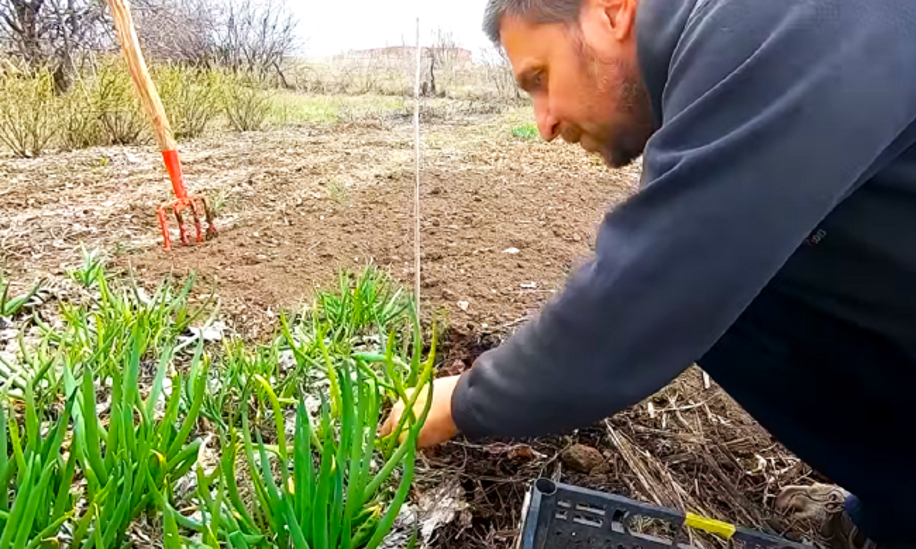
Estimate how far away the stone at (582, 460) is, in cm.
160.4
